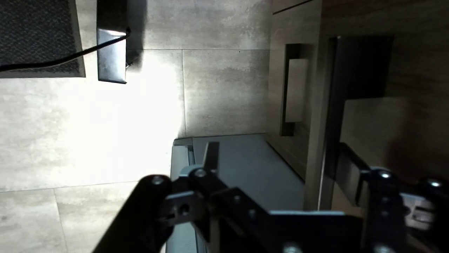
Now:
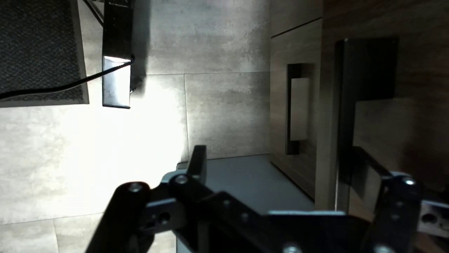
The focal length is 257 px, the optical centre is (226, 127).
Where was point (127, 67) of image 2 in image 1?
[123, 41]
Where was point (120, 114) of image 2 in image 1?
[117, 88]
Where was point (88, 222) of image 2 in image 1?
[87, 192]
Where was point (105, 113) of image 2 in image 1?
[102, 88]
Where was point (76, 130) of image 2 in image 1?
[73, 103]
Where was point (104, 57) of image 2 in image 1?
[98, 29]
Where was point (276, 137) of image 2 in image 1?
[272, 117]
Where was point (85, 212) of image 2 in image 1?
[84, 183]
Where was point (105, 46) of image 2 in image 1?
[99, 17]
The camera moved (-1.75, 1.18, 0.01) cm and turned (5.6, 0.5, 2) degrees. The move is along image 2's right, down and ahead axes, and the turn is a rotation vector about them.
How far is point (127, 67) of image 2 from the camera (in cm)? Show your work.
In image 1: (123, 41)
Lens distortion: small
Without the rotation = (123, 41) rotated by (-5.6, -0.5, -2) degrees = (121, 71)
Parallax in x = 121 - 127 = -6 px, too small to triangulate
Depth ~ 67.8 cm
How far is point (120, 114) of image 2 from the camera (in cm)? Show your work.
In image 1: (117, 88)
Lens distortion: small
Without the rotation = (117, 88) rotated by (-5.6, -0.5, -2) degrees = (115, 117)
Parallax in x = 115 - 120 = -5 px, too small to triangulate
Depth ~ 83.1 cm
